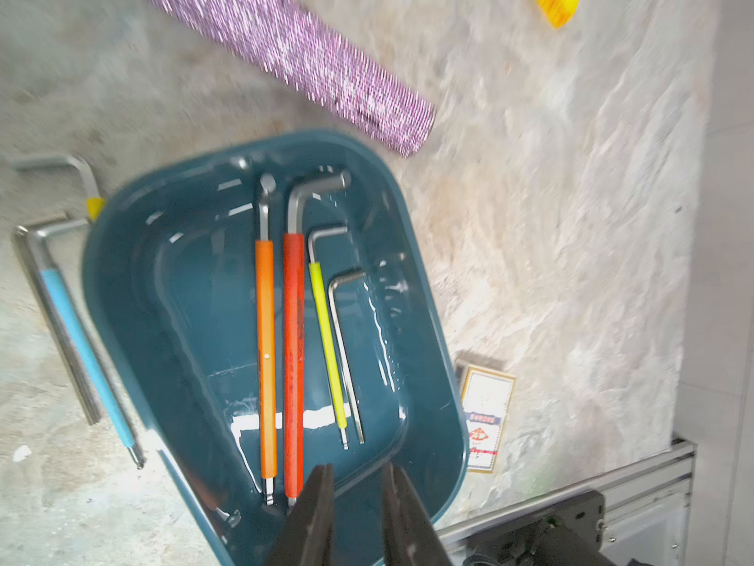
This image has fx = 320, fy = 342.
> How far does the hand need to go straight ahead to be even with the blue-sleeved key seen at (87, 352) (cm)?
8.8
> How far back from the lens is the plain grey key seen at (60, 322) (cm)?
18.2
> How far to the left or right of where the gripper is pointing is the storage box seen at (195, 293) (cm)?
11.0 left
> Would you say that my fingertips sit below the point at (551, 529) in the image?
no
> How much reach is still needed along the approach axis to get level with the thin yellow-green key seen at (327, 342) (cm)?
13.3
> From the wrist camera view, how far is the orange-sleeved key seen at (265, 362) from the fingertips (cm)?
14.2
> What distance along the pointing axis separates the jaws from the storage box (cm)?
12.0
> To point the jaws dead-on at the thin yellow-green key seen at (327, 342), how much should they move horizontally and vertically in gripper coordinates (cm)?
2.8 left, 5.3 down
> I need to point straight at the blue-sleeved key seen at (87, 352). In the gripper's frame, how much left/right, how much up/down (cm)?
16.3 left, 2.7 down
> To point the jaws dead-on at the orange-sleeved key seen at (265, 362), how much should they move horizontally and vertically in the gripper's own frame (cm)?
6.9 left, 5.3 down
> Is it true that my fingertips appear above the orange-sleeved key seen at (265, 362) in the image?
no
